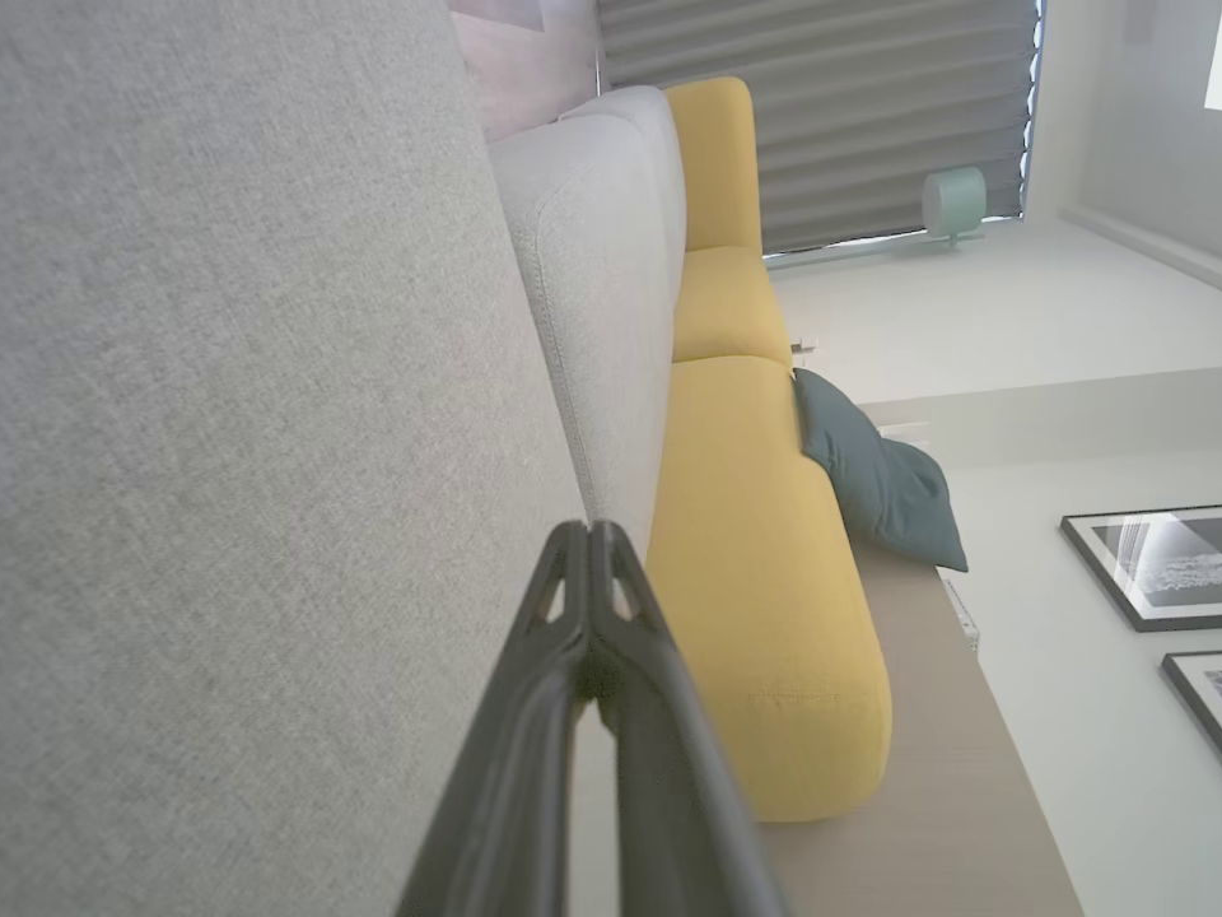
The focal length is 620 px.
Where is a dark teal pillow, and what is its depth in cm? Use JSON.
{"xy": [880, 478], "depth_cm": 130.4}
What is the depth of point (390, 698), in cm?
20.6
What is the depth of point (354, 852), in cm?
18.5
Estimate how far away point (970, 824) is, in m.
0.856
